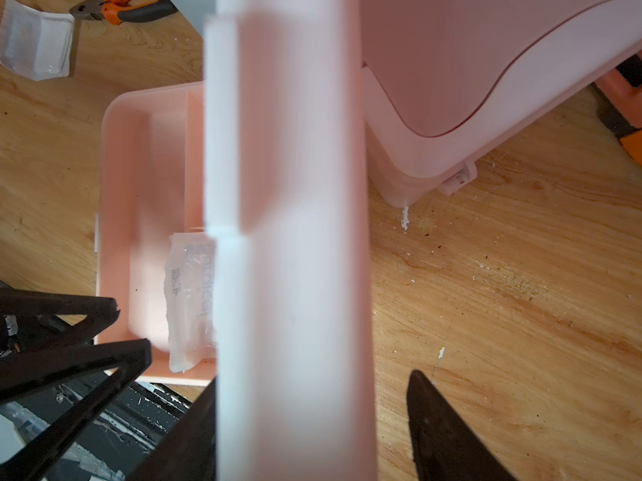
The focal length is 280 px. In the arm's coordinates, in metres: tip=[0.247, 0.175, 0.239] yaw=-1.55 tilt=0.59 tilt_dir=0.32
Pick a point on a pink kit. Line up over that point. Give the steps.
Pink kit: pixel (492, 47)
Where the gripper would land: (361, 297)
Error right in the picture ≈ 0.086 m
Error up in the picture ≈ 0.154 m
Picture right, in the arm's axes = (cos(yaw), sin(yaw)) = (cos(-1.55), sin(-1.55)) = (0.021, -1.000)
Picture up, in the arm's axes = (-sin(yaw), cos(yaw)) = (1.000, 0.021)
Move = error right * picture right + error up * picture up = 0.086 * (0.021, -1.000) + 0.154 * (1.000, 0.021) = (0.156, -0.083) m
Target = tip + move = (0.247, 0.175) + (0.156, -0.083) = (0.403, 0.092) m
Distance to move = sqrt(0.156^2 + (-0.083)^2) = 0.177 m
Lined up before the move (within 0.02 m)? 0.177 >= 0.02, so no
